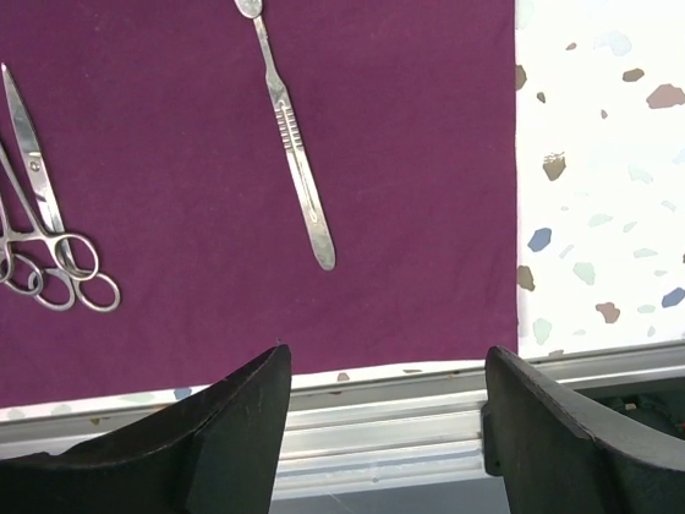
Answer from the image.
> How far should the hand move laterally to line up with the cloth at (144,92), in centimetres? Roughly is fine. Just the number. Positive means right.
-12
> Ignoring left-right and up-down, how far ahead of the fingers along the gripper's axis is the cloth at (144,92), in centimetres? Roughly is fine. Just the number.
14
